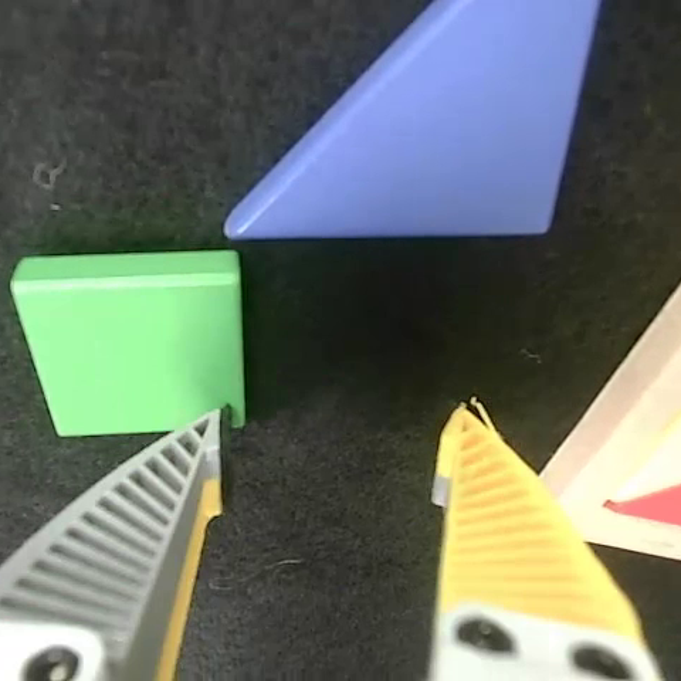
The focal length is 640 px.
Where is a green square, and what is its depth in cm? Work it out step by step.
Location: (128, 342)
Opposite edges: (29, 347), (242, 339)
Apparent size = sqrt((242 - 29)**2 + (347 - 339)**2) = 213 px
Physical size ~ 3.6 cm
Distance from the camera = focal length * physical size / apparent size = 640 * 3.6 / 213 = 10.8 cm
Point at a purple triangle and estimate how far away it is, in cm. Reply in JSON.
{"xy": [449, 126], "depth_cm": 8.7}
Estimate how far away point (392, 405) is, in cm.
12.5
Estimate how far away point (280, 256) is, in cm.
10.7
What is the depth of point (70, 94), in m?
0.09
